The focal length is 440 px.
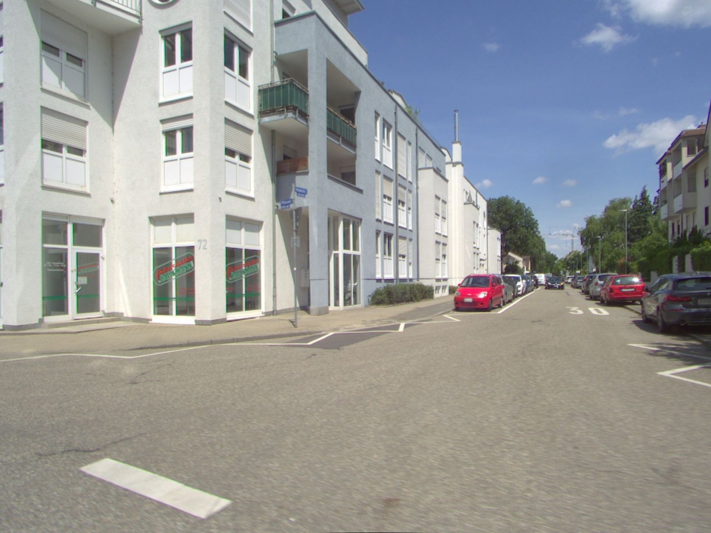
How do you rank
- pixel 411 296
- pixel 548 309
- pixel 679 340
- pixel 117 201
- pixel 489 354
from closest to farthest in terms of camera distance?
pixel 489 354 < pixel 679 340 < pixel 117 201 < pixel 548 309 < pixel 411 296

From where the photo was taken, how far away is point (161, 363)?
8.23 metres

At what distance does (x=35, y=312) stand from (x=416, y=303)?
51.3 feet

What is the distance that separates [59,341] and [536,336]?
12.0 meters

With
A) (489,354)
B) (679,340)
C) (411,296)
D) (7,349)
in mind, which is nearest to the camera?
(489,354)

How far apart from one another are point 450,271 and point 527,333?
82.3ft

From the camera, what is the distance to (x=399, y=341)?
33.3ft

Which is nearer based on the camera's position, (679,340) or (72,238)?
(679,340)

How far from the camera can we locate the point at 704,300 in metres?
9.72

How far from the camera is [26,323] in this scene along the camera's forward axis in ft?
42.0

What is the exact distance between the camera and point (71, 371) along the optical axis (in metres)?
7.58

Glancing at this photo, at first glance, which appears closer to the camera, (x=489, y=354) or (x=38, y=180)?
(x=489, y=354)

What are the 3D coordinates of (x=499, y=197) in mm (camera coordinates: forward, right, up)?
(67886, 22683, 10342)

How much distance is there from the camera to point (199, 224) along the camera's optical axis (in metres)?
13.7

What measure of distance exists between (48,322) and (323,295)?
849cm

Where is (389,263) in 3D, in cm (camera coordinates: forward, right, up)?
(2263, 179, 15)

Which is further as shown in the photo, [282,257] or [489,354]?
[282,257]

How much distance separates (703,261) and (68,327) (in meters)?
24.8

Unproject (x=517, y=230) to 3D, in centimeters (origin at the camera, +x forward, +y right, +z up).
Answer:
(6576, 2473, 526)

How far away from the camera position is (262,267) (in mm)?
15856

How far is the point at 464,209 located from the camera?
39177 mm

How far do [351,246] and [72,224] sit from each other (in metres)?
9.81

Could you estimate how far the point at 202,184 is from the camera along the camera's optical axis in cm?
1366
